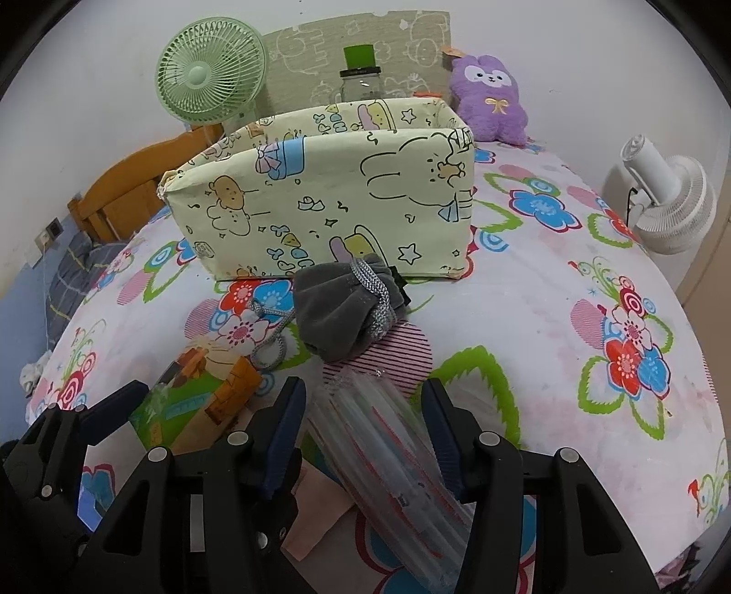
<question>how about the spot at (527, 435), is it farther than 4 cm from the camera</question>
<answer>yes</answer>
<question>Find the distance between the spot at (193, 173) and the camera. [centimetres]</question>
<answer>12.8 cm</answer>
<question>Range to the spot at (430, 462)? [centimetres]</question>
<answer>9.2 cm</answer>
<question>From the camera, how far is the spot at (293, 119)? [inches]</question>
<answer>8.8 in</answer>
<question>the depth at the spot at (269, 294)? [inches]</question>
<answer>7.5 in</answer>
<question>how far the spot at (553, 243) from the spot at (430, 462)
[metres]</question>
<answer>0.201 m</answer>
